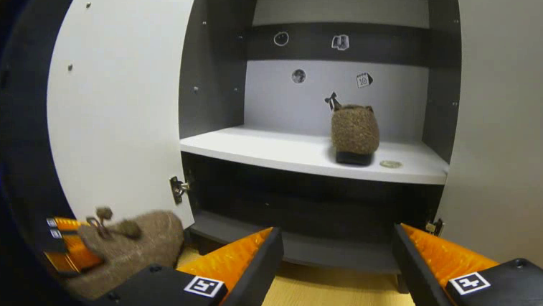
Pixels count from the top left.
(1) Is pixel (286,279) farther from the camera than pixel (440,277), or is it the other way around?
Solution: pixel (286,279)
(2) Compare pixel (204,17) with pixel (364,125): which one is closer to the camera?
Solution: pixel (364,125)
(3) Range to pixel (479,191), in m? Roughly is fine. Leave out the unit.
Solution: 0.15
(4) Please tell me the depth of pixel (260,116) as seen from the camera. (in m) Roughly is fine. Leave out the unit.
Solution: 0.63
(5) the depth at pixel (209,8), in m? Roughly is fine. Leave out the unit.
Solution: 0.40
